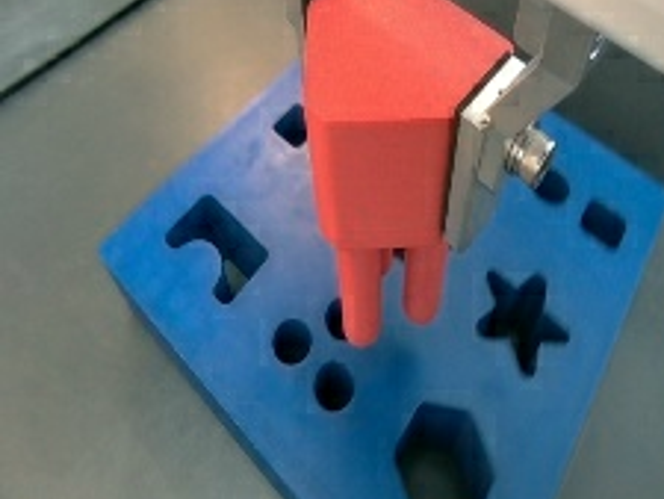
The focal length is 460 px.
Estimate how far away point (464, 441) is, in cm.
22.0
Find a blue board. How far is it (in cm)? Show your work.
Position in the image: (432, 462)
Edge pixels: (264, 465), (606, 153)
Apparent size = sqrt((606 - 264)^2 + (465 - 153)^2) = 463 px
Physical size: about 23.5 cm
Distance from the camera = focal length * physical size / apparent size = 460 * 23.5 / 463 = 23.3 cm
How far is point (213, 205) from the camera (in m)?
0.26
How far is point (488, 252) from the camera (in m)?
0.24
